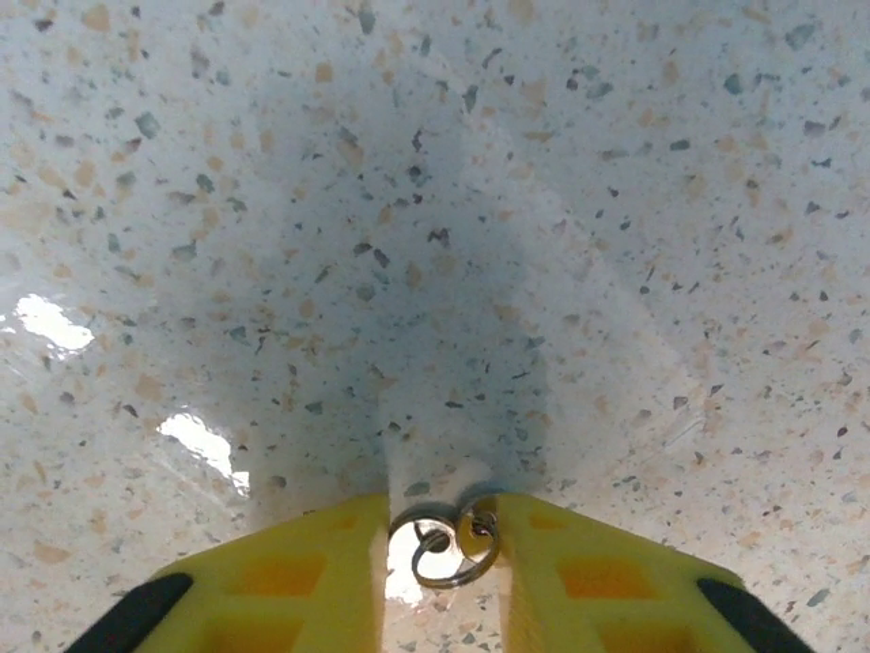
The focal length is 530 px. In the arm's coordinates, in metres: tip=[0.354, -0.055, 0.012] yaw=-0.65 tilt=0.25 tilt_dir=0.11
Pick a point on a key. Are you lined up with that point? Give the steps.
Key: pixel (476, 535)
Spot straight below the gripper: (440, 515)
Gap right in the image ≈ 0.006 m
Gap up in the image ≈ -0.004 m
Image right, in the arm's axes = (cos(yaw), sin(yaw)) = (cos(-0.65), sin(-0.65)) = (0.796, -0.605)
Image up, in the arm's axes = (-sin(yaw), cos(yaw)) = (0.605, 0.796)
Move = gap right × image right + gap up × image up = 0.006 × (0.796, -0.605) + (-0.004) × (0.605, 0.796) = (0.002, -0.007) m
Goal = tip + move = (0.354, -0.055) + (0.002, -0.007) = (0.356, -0.062) m
Distance to move = √(0.002² + (-0.007)²) = 0.007 m
Lined up (within 0.02 m)? 0.007 < 0.02, so yes
